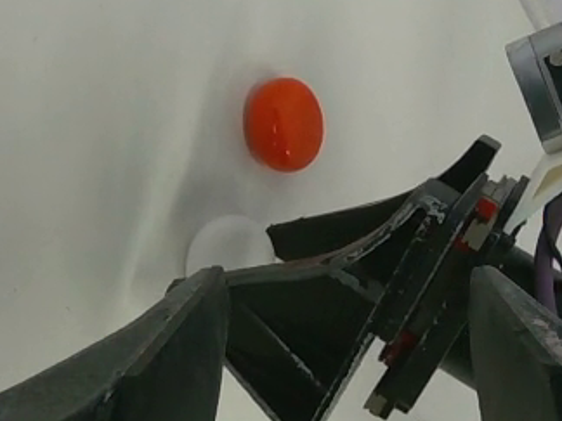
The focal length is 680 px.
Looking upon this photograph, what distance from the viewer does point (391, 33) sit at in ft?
1.519

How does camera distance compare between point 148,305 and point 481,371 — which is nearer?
point 481,371

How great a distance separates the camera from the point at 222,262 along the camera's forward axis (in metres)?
0.332

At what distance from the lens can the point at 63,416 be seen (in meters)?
0.077

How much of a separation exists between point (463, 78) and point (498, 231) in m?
0.372

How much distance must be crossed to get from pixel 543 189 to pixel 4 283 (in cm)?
19.1

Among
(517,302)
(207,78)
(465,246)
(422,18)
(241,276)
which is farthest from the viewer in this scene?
(422,18)

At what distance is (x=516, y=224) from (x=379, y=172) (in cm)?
22.2

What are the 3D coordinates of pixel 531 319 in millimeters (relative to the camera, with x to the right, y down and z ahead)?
(41, 18, 108)

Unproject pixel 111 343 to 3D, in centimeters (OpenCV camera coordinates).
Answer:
(-2.5, 2.0, 10.5)

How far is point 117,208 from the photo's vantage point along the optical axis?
0.285 meters

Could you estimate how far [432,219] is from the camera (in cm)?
19.8

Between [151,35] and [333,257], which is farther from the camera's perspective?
[151,35]

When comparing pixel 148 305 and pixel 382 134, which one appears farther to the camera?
pixel 382 134

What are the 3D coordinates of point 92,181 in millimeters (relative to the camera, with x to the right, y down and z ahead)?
(-73, -12, 277)

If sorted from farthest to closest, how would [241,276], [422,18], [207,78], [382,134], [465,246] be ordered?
1. [422,18]
2. [382,134]
3. [207,78]
4. [241,276]
5. [465,246]

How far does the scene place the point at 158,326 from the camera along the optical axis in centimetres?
11.1

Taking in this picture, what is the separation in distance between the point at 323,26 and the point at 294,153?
0.323 ft

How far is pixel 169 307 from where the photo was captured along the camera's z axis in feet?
0.398

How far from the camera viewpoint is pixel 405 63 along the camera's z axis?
1.570ft

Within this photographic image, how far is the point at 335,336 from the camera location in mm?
228

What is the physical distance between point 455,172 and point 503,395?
194 millimetres
